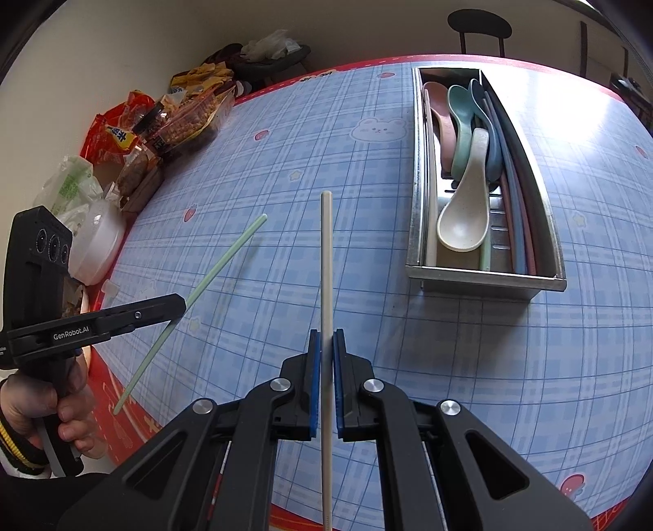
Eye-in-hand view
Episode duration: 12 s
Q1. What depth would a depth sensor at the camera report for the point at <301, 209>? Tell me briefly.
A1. 9.2 inches or so.

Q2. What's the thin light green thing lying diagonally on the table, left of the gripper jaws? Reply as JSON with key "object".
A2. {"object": "chopstick"}

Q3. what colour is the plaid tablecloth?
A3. light blue and white

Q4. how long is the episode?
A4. 12 s

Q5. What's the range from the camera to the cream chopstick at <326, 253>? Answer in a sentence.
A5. I'd estimate 5.0 inches.

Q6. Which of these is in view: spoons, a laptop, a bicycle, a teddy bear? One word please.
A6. Spoons

